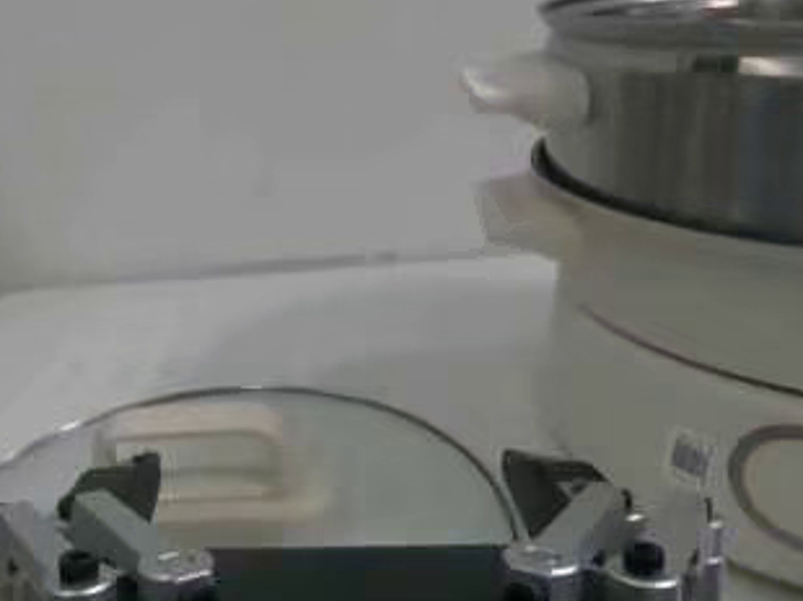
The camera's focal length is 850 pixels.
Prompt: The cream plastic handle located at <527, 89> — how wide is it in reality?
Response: 1.8 inches

